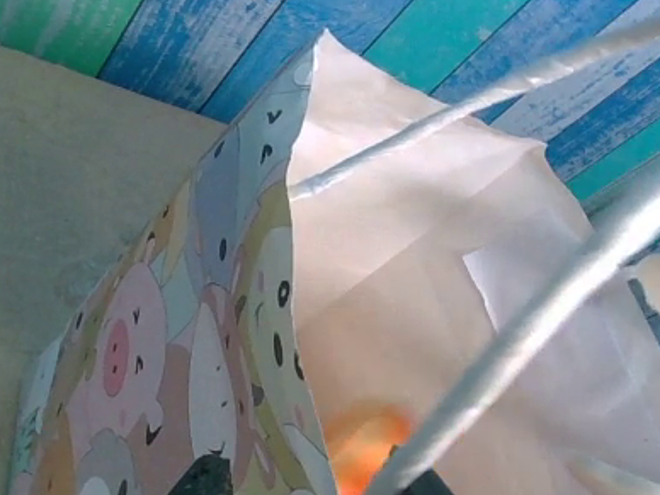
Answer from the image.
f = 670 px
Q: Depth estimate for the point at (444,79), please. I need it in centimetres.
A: ~63.8 centimetres
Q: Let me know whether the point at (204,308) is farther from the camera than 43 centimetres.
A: no
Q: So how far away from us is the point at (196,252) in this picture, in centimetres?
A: ~19.1 centimetres
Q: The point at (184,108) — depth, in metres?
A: ~0.585 metres
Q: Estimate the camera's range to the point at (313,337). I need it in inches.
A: ~12.8 inches
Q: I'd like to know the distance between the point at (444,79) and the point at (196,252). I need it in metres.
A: ~0.498 metres
